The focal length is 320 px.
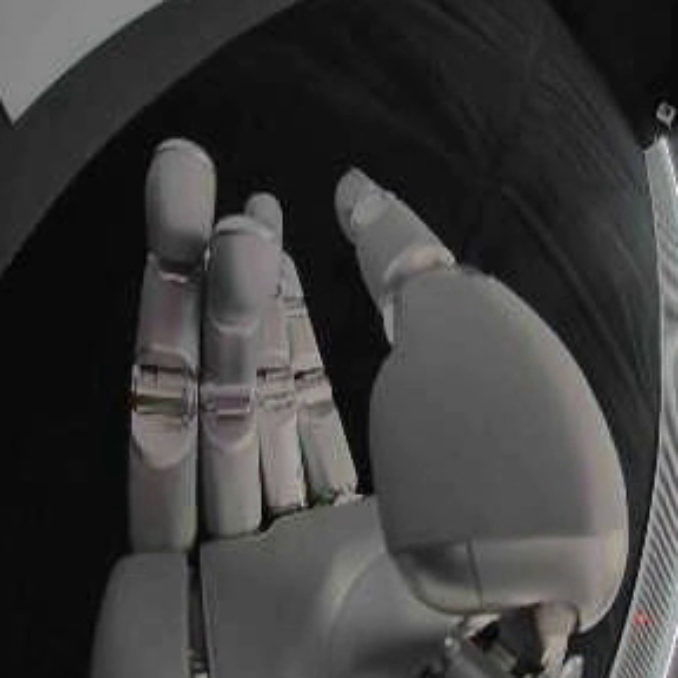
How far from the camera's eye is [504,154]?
94.0 centimetres

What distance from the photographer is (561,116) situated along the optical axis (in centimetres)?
119.1

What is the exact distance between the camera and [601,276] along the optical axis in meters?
1.049

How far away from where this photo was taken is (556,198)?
3.335 ft

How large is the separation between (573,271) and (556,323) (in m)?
0.247

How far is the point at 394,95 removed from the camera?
31.87 inches

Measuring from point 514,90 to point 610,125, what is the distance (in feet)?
4.285

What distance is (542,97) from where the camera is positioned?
1.152 meters

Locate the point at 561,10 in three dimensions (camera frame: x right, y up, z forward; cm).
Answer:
(190.7, 227.5, 170.9)

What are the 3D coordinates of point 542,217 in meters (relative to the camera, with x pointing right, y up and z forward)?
(0.731, 0.344, 0.955)

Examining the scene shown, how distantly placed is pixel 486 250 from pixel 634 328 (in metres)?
1.052

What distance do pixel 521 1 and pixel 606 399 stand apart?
79.84 inches

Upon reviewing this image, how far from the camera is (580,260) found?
100.3 cm

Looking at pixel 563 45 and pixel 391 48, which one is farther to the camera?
pixel 563 45

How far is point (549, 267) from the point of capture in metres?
0.916

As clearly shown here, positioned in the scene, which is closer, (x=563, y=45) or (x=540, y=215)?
(x=540, y=215)

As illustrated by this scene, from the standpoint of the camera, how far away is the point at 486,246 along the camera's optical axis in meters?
0.823

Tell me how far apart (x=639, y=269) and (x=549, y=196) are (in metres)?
0.903

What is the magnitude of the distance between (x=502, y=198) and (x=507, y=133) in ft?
0.942

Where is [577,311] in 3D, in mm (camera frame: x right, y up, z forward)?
(859, 68, 937)
